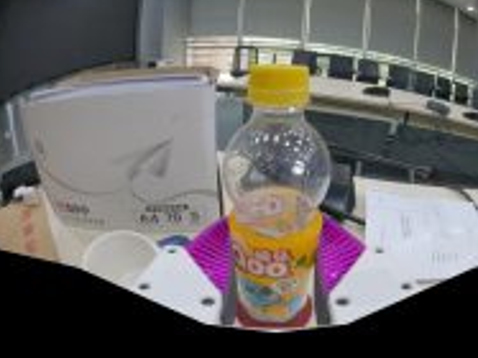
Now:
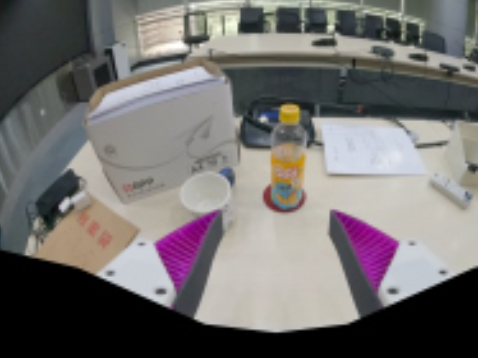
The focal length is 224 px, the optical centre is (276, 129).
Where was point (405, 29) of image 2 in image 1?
[454, 90]
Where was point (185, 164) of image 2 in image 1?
[130, 207]
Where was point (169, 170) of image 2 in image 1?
[108, 206]
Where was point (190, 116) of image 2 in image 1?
[134, 130]
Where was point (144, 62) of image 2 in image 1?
hidden
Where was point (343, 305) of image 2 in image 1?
out of view
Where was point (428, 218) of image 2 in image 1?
out of view
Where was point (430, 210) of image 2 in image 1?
out of view
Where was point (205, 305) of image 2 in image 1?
out of view
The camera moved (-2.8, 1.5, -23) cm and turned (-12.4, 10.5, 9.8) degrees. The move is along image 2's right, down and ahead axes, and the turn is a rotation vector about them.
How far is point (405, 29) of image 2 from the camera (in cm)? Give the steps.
Match in image 1: (454, 90)
Lens distortion: too large to triangulate
Depth: about 502.7 cm
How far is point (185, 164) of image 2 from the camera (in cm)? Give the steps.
Match in image 1: (130, 207)
Lens distortion: too large to triangulate
Depth: about 45.3 cm
